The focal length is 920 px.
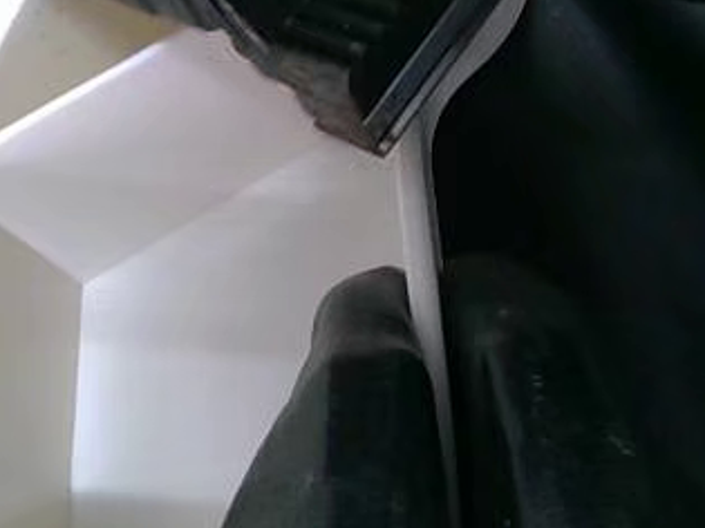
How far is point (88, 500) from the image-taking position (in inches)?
5.18

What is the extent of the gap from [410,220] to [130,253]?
70 mm

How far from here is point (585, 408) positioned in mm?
65

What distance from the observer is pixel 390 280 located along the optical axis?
0.09 meters

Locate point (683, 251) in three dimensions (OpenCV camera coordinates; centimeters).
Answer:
(5.3, -0.2, 14.5)

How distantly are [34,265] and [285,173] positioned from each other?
0.04m

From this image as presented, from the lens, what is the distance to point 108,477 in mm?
132

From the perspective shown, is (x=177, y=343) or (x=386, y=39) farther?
(x=177, y=343)

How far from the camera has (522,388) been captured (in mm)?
67

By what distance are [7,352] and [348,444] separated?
0.08 m

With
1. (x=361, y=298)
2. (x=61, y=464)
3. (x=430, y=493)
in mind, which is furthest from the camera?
(x=61, y=464)

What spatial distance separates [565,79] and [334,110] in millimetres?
87

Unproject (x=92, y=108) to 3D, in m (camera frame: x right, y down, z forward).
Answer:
(-0.035, -0.021, 0.123)

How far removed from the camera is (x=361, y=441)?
63 mm

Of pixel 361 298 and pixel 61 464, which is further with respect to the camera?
pixel 61 464

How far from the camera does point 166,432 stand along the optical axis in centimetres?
13.3

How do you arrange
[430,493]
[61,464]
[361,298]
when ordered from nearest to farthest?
[430,493] → [361,298] → [61,464]

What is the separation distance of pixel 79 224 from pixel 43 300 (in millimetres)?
13

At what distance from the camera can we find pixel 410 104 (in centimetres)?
8.4

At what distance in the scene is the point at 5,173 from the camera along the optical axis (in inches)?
5.03

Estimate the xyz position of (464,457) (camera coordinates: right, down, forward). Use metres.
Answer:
(0.009, 0.015, 0.071)
